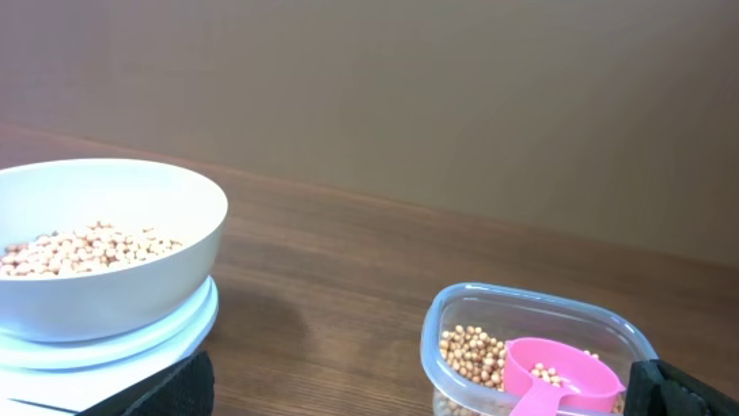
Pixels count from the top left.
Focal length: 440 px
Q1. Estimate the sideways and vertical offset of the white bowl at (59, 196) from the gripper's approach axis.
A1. left: 11.3 inches, then down: 2.1 inches

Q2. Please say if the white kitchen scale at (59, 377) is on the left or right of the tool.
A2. left

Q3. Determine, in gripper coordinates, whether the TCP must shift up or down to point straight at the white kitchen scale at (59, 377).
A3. down

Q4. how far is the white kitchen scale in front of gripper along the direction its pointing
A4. ~4.9 inches

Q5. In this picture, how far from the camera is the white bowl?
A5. ~13.2 inches

